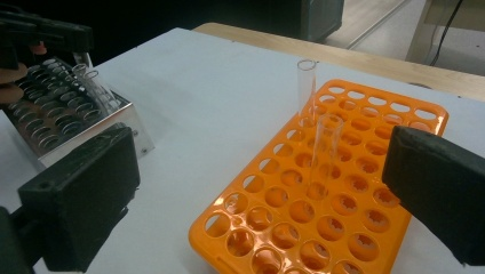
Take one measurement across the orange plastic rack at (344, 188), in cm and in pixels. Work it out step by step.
Physical size ≈ 12.3 cm
Edge pixels: (253, 161), (409, 219)
Size in pixels = √((409 − 253)² + (219 − 161)²) = 166 px
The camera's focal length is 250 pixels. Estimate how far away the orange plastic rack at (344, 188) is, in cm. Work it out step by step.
Depth = focal length × physical size / size in pixels = 250 × 12.3 / 166 = 18.5 cm
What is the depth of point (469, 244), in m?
0.060
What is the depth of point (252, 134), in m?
0.321
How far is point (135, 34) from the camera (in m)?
0.821
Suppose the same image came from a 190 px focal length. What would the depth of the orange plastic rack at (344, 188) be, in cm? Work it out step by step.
Depth = focal length × physical size / size in pixels = 190 × 12.3 / 166 = 14.1 cm
